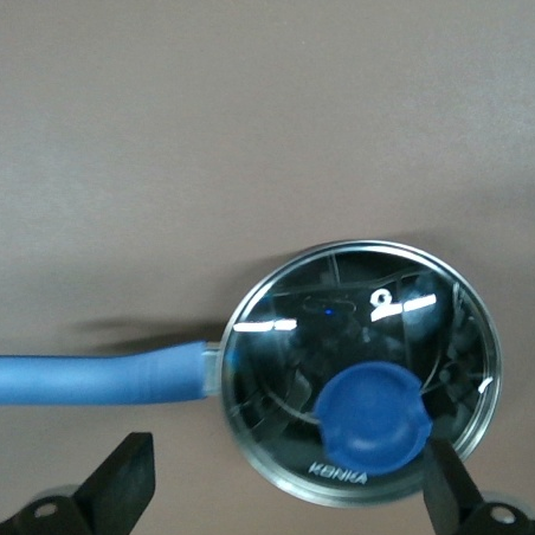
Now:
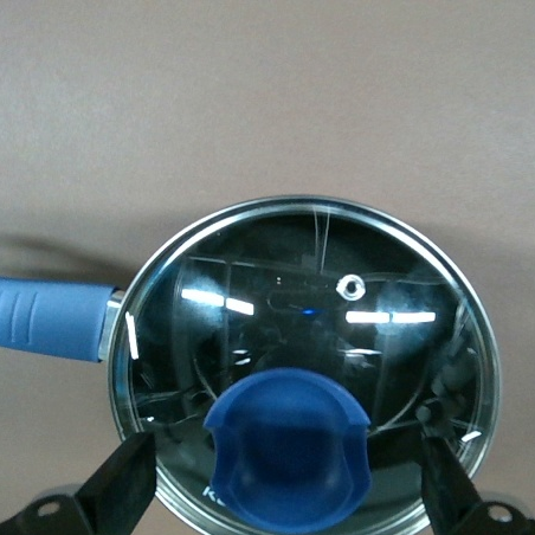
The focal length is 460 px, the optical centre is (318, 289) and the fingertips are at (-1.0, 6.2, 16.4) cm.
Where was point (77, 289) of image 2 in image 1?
[180, 349]
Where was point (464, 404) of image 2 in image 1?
[474, 359]
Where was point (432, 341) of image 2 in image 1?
[442, 320]
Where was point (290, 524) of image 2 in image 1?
[386, 465]
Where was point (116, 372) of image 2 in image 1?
[224, 400]
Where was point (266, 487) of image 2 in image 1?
[363, 446]
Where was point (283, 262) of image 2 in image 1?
[309, 284]
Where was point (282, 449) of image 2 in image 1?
[368, 419]
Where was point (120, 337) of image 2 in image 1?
[225, 375]
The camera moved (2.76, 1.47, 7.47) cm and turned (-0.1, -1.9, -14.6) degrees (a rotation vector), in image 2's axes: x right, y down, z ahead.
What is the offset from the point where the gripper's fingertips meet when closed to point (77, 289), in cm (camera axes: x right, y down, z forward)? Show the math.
Same point in image 1: (180, 349)
Lens distortion: small
Corrected for the turn = (180, 349) rotated by (0.1, 1.9, 14.6) degrees = (186, 313)
Parallax in x = 186 − 77 = 109 px
Pixels from centre = 186 − 318 = -132 px
Depth = (focal length × move right − pixels from centre × move ahead) ÷ parallax = (460 × 2.76 − (-132) × 7.47) ÷ 109 = (1269.6 − (-986.04)) ÷ 109 = 2255.64 ÷ 109 = 20.7 cm
Right of the camera = (x − centre x) × depth ÷ focal length = (77 − 318) × 20.7 ÷ 460 = -10.8 cm
Down from the camera = (y − centre y) × depth ÷ focal length = (289 − 289) × 20.7 ÷ 460 = 0.0 cm
From the fingertips = (right, down, depth) − fingertips = (-10.8, 0.0, 20.7) − (-1.0, 6.2, 16.4) = (-9.8, -6.2, 4.3) cm
Between the fingers? no
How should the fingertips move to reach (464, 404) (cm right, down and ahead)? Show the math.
Same point in image 1: (474, 359)
Lens distortion: small
Corrected for the turn = (474, 359) rotated by (0.1, 1.9, 14.6) degrees = (468, 398)
Parallax in y = 398 − 404 = -6 px, too small to triangulate
Estimated depth ≈ 20.9 cm
Right of the camera = (x − centre x) × depth ÷ focal length = (464 − 318) × 20.9 ÷ 460 = 6.6 cm
Down from the camera = (y − centre y) × depth ÷ focal length = (404 − 289) × 20.9 ÷ 460 = 5.2 cm
From the fingertips = (right, down, depth) − fingertips = (6.6, 5.2, 20.9) − (-1.0, 6.2, 16.4) = (7.6, -1.0, 4.5) cm
Between the fingers? no
